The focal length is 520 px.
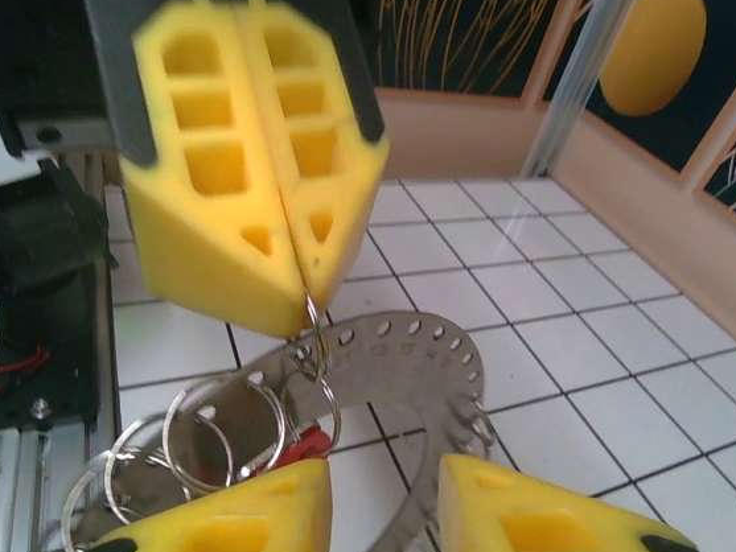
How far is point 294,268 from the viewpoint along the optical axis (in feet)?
0.30

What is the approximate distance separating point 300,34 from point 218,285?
0.176 ft

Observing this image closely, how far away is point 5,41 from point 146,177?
0.06 m

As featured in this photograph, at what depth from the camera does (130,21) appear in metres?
0.10

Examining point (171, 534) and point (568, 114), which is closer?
point (171, 534)

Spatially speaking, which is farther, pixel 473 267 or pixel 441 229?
pixel 441 229

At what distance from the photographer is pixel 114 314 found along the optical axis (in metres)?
0.48

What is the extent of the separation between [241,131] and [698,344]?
68.5 centimetres

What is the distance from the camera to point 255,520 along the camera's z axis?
0.228 feet

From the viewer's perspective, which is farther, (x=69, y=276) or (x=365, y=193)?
(x=69, y=276)

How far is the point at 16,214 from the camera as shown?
1.136ft

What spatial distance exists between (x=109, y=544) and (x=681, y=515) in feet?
1.65

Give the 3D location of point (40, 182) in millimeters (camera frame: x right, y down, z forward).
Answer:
(-226, -64, 361)

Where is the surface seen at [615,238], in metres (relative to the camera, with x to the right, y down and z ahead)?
(0.376, -0.057, 0.789)

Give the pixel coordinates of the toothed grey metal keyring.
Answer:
(414, 367)

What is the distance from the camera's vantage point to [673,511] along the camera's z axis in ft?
1.42

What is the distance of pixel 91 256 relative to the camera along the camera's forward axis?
38.9 centimetres

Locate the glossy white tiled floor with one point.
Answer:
(572, 301)

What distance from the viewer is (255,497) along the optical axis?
0.07 metres
